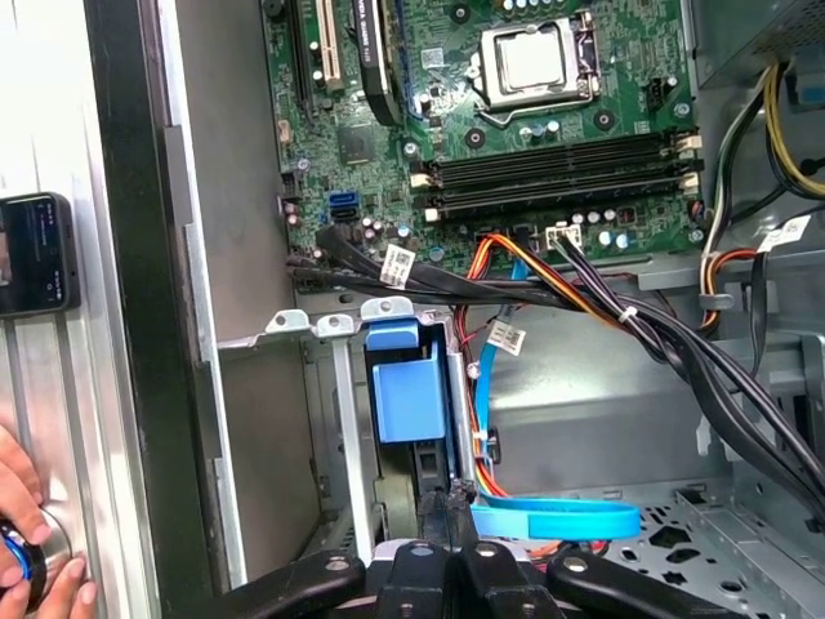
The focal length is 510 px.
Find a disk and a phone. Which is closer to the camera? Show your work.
Disk: pixel (406, 386), depth ≈ 16.7 cm
Phone: pixel (34, 252), depth ≈ 33.6 cm
Compare the depths: 16.7 < 33.6
Closer: disk
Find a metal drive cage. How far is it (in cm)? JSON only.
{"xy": [351, 426], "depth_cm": 17.3}
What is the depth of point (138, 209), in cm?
15.8
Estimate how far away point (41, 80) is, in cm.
34.5
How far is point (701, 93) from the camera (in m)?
0.298
